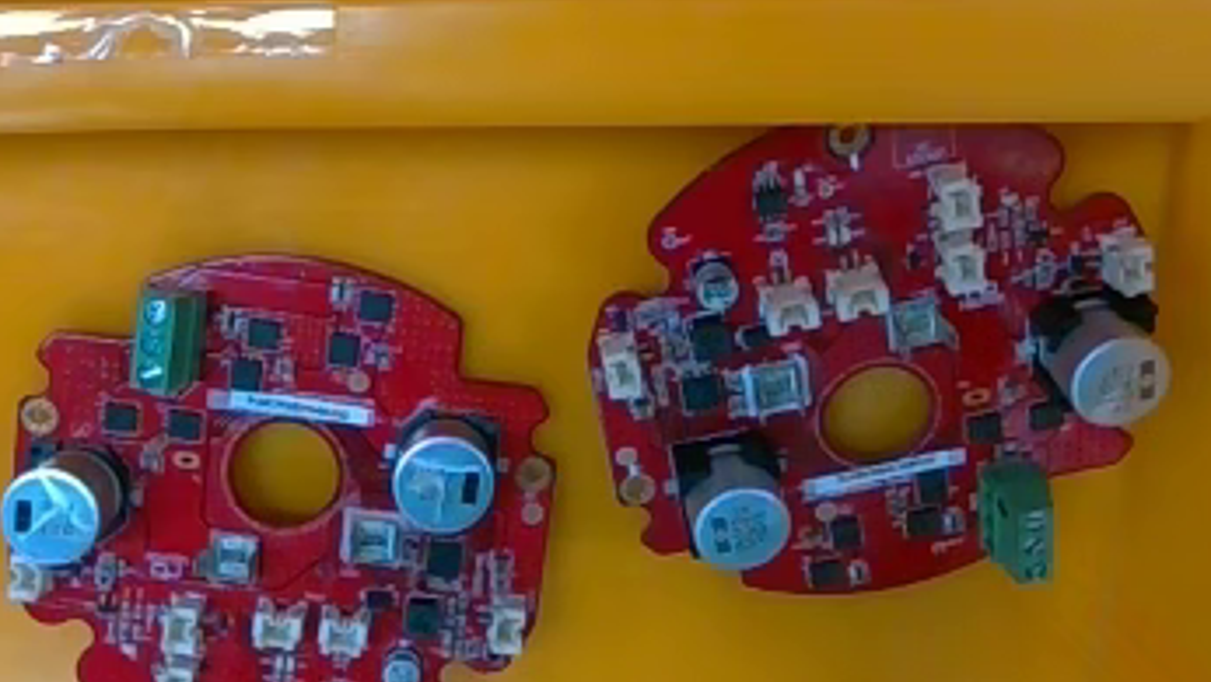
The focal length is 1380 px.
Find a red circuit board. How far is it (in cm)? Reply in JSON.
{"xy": [264, 337], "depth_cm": 23.1}
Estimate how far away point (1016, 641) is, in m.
0.256
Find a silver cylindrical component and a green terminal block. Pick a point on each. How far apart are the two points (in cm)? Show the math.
Silver cylindrical component: pixel (439, 477), depth ≈ 22.0 cm
Green terminal block: pixel (1016, 515), depth ≈ 23.1 cm
Offset in the image plane ≈ 9.7 cm
Depth offset = 23.1 - 22.0 = 1.1 cm
Distance = sqrt(offset in the image plane^2 + depth offset^2) = sqrt(9.7^2 + 1.1^2) = 9.8 cm
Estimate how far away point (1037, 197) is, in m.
0.214
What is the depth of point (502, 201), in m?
0.227
